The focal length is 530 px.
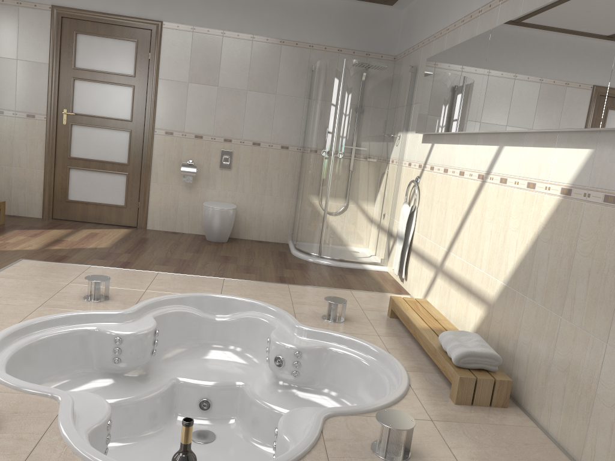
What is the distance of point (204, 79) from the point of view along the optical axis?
18.0 ft

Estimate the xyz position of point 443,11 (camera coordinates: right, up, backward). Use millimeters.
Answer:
(1093, 1765, -4281)

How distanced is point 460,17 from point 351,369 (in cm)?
263

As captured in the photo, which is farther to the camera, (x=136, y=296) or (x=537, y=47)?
(x=136, y=296)

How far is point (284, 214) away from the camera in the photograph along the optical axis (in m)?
5.82

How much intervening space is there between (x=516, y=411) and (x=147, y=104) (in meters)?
4.52

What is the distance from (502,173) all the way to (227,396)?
2.09 meters

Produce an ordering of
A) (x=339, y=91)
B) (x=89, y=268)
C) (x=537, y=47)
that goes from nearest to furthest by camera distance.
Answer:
(x=537, y=47) < (x=89, y=268) < (x=339, y=91)

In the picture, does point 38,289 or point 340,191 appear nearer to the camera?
point 38,289

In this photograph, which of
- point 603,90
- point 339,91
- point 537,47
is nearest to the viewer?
point 603,90

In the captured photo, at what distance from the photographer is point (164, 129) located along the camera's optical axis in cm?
554

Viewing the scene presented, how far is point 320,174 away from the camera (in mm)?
5041

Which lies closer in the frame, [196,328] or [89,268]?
[196,328]

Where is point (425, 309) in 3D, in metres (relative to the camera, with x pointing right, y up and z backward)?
(0.78, -0.52, -3.50)

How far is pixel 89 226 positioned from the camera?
5454 millimetres

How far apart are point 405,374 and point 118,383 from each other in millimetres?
1620

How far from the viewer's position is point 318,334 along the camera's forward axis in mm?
3183

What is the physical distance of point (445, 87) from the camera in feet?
12.4

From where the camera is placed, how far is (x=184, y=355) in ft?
11.5

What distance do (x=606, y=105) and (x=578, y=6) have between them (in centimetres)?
55

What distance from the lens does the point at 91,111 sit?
17.9 ft

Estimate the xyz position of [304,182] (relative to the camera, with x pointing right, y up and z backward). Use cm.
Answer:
(-3, 48, -526)

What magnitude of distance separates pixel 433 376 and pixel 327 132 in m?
2.80
